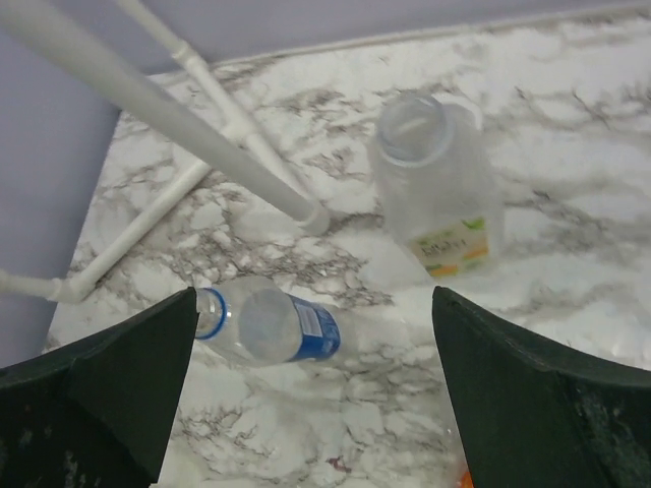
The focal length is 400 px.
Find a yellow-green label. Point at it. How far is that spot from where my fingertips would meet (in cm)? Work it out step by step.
Where the fingertips would meet: pixel (312, 299), depth ~ 14.9 cm
Yellow-green label: pixel (449, 251), depth ~ 29.2 cm
Forward = object depth - fingertip depth = 29.2 - 14.9 = 14.3 cm
Right of the fingertips ~ 9.4 cm
Down from the fingertips ~ -1.6 cm
Straight-line distance = sqrt(forward**2 + right**2 + down**2) = sqrt(14.3**2 + 9.4**2 + (-1.6)**2) = 17.2 cm
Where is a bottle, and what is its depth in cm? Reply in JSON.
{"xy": [254, 324], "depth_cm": 25.5}
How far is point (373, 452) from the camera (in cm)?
38.6
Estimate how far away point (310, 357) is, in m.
0.33
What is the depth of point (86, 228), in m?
0.66
